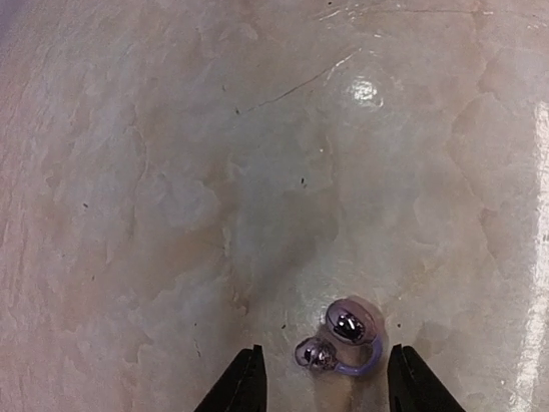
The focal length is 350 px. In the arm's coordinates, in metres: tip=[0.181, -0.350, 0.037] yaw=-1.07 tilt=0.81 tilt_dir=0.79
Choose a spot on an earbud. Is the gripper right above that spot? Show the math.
Earbud: at (351, 323)
Going straight down, the gripper lands at: (348, 349)
Offset right in the image ≈ 0.003 m
Offset up in the image ≈ 0.010 m
Image right, in the arm's axes = (cos(yaw), sin(yaw)) = (cos(-1.07), sin(-1.07)) = (0.480, -0.877)
Image up, in the arm's axes = (-sin(yaw), cos(yaw)) = (0.877, 0.480)
Move = offset right × image right + offset up × image up = 0.003 × (0.480, -0.877) + 0.010 × (0.877, 0.480) = (0.010, 0.002) m
Target = tip + move = (0.181, -0.350) + (0.010, 0.002) = (0.191, -0.348) m
Length of the move = √(0.010² + 0.002²) = 0.010 m
Lined up (within 0.02 m)? 0.010 < 0.02, so yes
